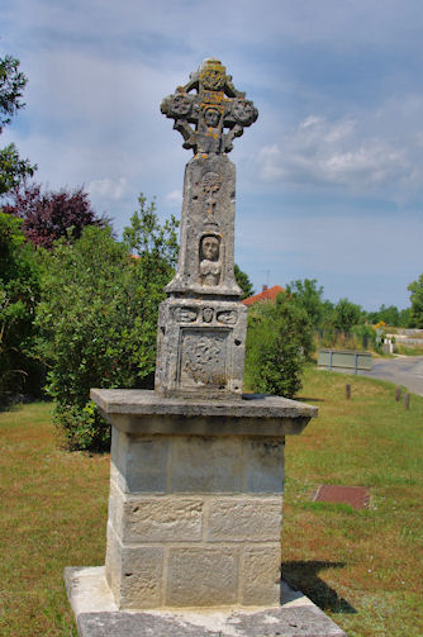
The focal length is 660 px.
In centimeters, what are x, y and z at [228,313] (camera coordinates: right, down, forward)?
(11, -3, 439)

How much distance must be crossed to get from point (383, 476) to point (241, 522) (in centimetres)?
600

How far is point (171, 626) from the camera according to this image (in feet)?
12.6

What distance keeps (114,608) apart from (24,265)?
49.4 feet

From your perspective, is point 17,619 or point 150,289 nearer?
point 17,619

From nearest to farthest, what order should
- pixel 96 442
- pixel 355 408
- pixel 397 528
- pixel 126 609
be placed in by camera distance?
pixel 126 609 < pixel 397 528 < pixel 96 442 < pixel 355 408

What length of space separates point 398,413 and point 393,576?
12.7 m

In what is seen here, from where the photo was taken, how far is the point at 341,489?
29.1ft

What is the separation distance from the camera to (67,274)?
10815mm

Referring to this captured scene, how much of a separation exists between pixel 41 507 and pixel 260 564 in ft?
12.3

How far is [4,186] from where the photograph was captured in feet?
53.6

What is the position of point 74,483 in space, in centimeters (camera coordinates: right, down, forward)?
(-175, 210, 843)

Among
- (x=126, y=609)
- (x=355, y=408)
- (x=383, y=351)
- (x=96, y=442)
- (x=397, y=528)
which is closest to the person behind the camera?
(x=126, y=609)

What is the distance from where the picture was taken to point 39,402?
646 inches

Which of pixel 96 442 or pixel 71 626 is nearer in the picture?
pixel 71 626

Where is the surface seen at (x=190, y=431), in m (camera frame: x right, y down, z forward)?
(-0.13, 0.69, 4.05)

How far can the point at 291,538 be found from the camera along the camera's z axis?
6411mm

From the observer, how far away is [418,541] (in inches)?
253

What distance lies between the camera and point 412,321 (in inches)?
2365

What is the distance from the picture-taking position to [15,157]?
1643 cm

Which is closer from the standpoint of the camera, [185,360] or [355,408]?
[185,360]

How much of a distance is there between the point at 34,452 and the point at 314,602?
650 cm

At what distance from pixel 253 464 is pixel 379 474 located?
6.18 metres
